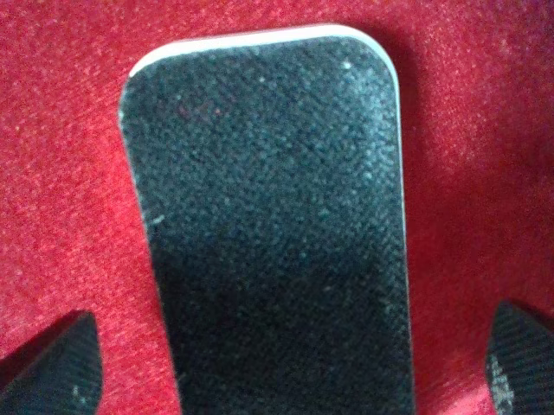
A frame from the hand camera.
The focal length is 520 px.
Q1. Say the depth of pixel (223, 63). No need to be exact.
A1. 97 mm

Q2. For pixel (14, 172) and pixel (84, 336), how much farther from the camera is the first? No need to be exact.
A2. 37 mm

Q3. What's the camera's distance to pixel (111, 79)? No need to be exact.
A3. 128 mm

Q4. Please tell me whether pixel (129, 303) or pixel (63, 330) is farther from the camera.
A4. pixel (129, 303)

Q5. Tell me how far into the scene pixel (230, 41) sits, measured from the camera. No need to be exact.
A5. 99 mm

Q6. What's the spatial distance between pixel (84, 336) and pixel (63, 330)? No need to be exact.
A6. 6 mm

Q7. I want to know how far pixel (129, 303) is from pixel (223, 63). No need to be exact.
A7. 81 mm

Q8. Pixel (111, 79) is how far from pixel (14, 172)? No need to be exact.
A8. 36 mm

